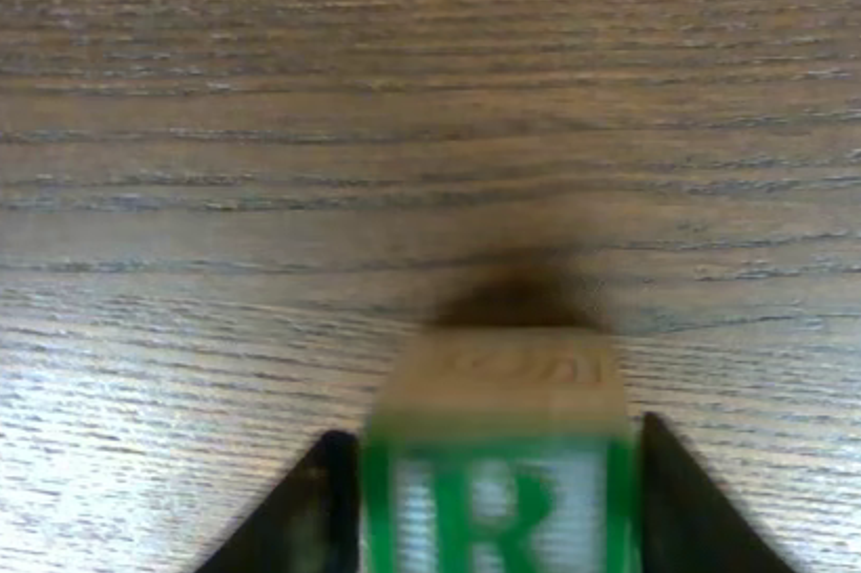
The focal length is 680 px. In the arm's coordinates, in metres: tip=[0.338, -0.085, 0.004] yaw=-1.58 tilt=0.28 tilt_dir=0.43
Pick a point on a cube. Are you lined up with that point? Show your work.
Cube: pixel (498, 452)
Going straight down, the gripper lands at: (468, 464)
Gap right in the image ≈ 0.005 m
Gap up in the image ≈ 0.012 m
Image right, in the arm's axes = (cos(yaw), sin(yaw)) = (cos(-1.58), sin(-1.58)) = (-0.009, -1.000)
Image up, in the arm's axes = (-sin(yaw), cos(yaw)) = (1.000, -0.009)
Move = gap right × image right + gap up × image up = 0.005 × (-0.009, -1.000) + 0.012 × (1.000, -0.009) = (0.012, -0.005) m
Target = tip + move = (0.338, -0.085) + (0.012, -0.005) = (0.350, -0.090) m
Distance to move = √(0.012² + (-0.005)²) = 0.013 m
Lined up (within 0.02 m)? 0.013 < 0.02, so yes
